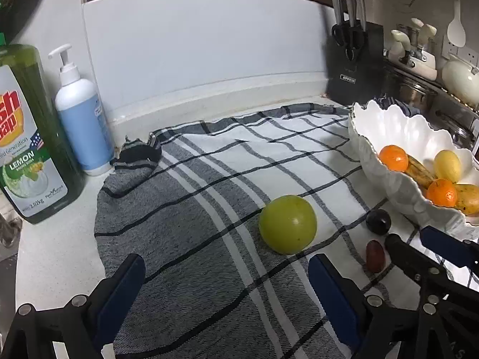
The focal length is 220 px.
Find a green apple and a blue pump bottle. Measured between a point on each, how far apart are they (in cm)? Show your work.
Green apple: pixel (288, 224), depth ≈ 15.8 cm
Blue pump bottle: pixel (81, 120), depth ≈ 21.5 cm
Difference in the image plane ≈ 25.0 cm
Depth difference = 21.5 − 15.8 = 5.7 cm
Distance = √(difference in the image plane² + depth difference²) = √(25.0² + 5.7²) = 25.6 cm
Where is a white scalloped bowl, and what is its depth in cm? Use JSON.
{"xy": [372, 153], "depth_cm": 18.4}
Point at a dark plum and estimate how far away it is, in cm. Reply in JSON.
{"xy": [378, 221], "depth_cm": 18.1}
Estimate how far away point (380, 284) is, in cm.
14.9
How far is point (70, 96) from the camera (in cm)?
19.1
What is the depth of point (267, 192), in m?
0.239
